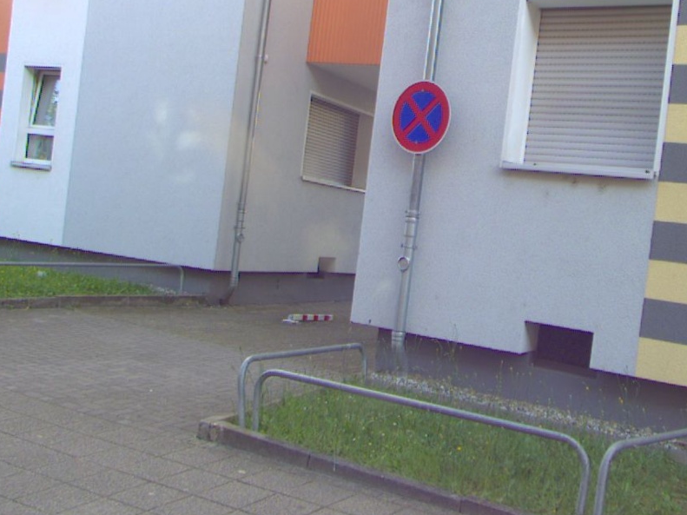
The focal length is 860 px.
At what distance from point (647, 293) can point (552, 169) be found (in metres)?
1.16

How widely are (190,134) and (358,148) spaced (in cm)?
405

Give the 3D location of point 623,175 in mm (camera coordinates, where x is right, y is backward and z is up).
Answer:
(2080, -6197, 582)

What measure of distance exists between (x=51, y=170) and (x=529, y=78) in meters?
8.99

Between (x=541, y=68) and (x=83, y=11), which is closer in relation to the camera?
(x=541, y=68)

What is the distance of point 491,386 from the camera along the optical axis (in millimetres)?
6981

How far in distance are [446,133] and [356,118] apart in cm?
863

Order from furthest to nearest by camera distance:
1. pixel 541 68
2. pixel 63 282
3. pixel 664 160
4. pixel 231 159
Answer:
1. pixel 231 159
2. pixel 63 282
3. pixel 541 68
4. pixel 664 160

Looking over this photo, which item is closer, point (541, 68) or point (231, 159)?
point (541, 68)

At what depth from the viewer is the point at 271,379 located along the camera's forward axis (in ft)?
24.8

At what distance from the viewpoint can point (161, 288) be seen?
1261 centimetres

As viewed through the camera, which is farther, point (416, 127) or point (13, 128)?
point (13, 128)

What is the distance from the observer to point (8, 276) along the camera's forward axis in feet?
35.9

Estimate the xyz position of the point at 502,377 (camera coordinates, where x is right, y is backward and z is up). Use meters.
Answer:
(1.32, -6.95, -0.95)

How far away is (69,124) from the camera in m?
13.6

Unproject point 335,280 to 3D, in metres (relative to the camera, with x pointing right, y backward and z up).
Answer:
(-0.10, -15.26, -0.38)

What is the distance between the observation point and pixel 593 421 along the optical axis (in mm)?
6374

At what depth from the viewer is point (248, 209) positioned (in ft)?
41.2

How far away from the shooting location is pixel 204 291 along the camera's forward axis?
12401mm

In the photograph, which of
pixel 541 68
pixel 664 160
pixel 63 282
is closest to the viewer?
pixel 664 160

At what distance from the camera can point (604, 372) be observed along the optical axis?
6.27 meters

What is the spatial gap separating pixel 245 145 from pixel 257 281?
2.11 metres

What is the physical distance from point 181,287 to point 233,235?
39.1 inches
